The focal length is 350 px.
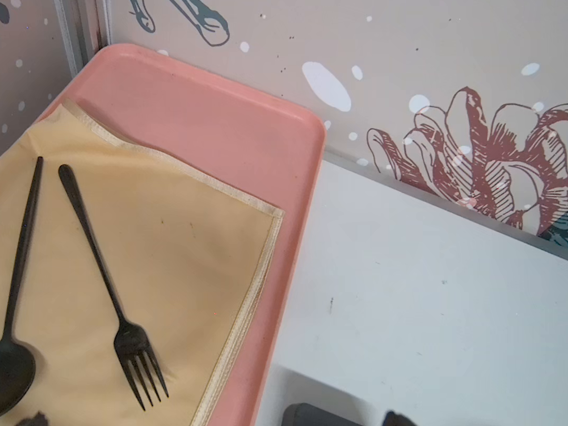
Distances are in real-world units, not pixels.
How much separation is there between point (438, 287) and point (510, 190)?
0.503 feet

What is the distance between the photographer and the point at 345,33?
0.359 metres

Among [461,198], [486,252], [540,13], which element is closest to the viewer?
[540,13]

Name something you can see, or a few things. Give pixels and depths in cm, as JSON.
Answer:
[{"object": "pink tray", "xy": [207, 102], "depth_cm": 39.3}, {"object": "tan cloth", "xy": [180, 261], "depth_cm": 28.1}]

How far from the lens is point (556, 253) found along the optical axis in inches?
17.43

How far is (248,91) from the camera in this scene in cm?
40.8

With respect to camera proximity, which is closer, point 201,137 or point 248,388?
point 248,388

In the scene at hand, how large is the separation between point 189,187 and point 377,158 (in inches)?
8.96

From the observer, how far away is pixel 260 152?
1.232 ft

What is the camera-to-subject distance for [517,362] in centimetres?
33.5

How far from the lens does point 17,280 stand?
229mm

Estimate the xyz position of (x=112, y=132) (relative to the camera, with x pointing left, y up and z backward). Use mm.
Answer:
(163, 71, -313)

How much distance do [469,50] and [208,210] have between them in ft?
0.860

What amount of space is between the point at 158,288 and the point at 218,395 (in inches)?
3.41

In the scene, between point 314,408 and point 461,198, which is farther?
point 461,198

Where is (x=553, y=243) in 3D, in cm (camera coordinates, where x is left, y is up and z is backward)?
(-29.1, -3.3, -46.1)

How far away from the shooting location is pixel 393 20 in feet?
1.132

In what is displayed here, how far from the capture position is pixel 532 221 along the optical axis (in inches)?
17.80
